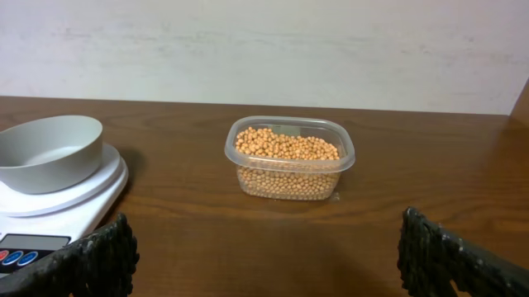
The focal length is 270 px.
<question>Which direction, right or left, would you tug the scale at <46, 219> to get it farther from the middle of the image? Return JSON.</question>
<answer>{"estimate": "left"}</answer>
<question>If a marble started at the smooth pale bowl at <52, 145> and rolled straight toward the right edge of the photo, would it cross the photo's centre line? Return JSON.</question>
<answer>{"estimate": "yes"}</answer>
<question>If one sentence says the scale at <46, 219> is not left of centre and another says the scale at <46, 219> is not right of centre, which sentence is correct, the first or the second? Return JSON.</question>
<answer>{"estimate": "the second"}</answer>
